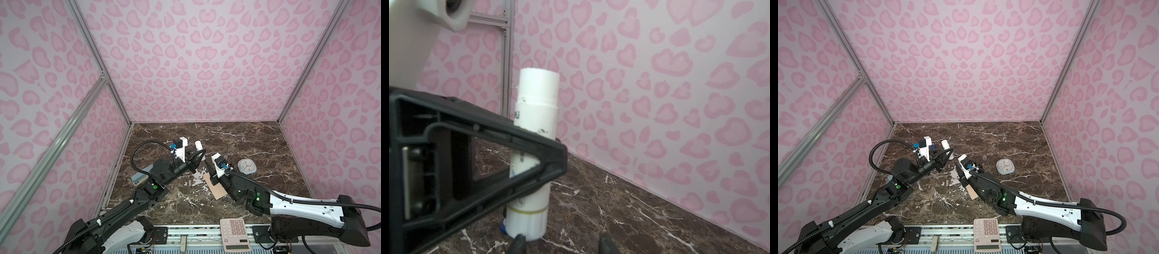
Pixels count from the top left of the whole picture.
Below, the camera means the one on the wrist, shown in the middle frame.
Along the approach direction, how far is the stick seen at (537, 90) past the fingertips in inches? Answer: Roughly 1.4 in.
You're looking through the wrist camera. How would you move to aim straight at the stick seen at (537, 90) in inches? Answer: 0.5 in to the left, 2.2 in up.
